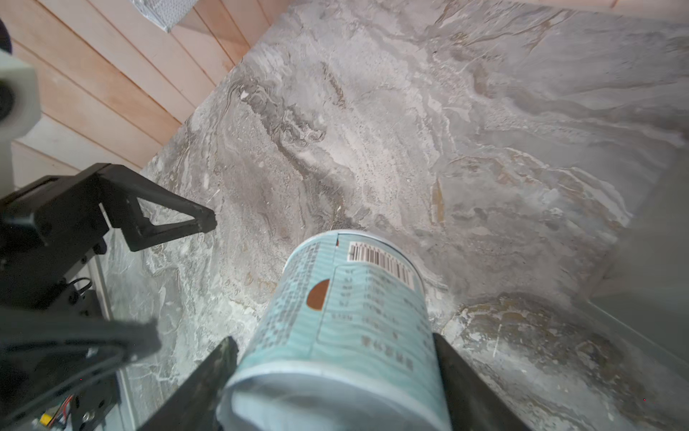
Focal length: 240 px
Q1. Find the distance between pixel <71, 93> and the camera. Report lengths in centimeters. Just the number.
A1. 43.5

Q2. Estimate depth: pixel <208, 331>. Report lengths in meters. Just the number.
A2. 0.305

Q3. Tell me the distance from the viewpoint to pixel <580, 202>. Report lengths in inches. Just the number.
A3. 8.5

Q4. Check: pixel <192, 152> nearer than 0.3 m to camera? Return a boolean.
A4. false

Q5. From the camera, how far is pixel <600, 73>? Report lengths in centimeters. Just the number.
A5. 25.0

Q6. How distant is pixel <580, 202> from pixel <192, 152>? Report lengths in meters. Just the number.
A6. 0.554

